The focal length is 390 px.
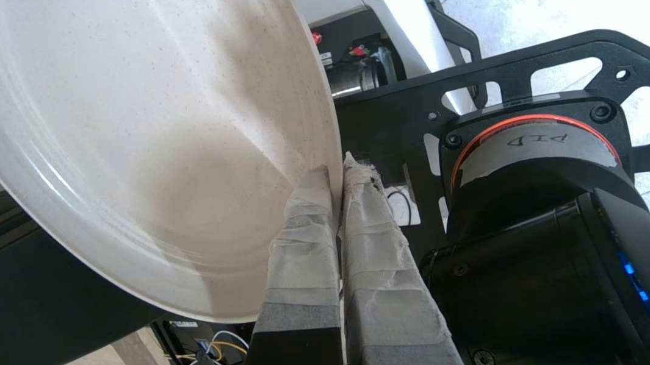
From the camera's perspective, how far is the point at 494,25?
911mm

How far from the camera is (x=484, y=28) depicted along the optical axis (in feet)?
3.018

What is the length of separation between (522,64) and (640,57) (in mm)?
55

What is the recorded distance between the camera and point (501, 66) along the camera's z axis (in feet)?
0.769

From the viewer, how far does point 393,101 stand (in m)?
0.260

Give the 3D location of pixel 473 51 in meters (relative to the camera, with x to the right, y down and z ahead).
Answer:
(0.272, -0.242, 0.746)

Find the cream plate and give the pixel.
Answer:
[124, 128]

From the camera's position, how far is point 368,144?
27.7 centimetres

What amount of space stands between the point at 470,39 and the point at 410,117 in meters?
0.568

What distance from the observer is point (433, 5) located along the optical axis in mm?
734

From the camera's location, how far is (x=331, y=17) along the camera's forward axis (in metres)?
0.774

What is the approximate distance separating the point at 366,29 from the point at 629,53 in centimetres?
59.5

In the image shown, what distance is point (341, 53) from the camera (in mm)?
805

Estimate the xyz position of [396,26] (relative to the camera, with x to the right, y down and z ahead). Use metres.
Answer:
(0.130, -0.287, 0.740)
